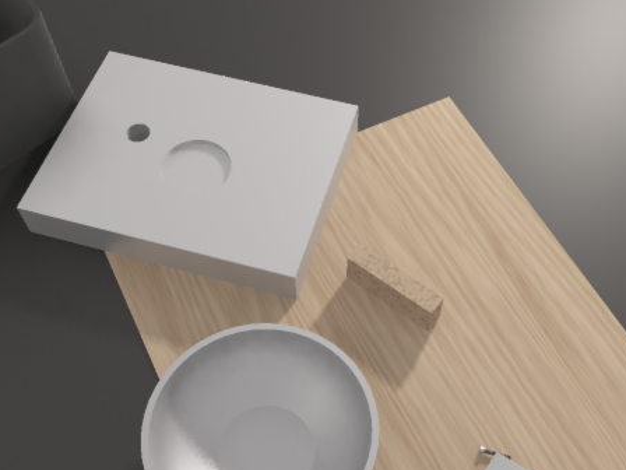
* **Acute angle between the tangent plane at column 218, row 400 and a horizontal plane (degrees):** 30°
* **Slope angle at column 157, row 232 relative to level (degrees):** 0°
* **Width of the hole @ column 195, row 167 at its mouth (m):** 0.047 m
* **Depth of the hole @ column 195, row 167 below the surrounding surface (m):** 0.004 m
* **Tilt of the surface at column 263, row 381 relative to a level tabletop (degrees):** 31°
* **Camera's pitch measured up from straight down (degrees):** 34°
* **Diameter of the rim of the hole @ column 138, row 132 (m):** 0.016 m
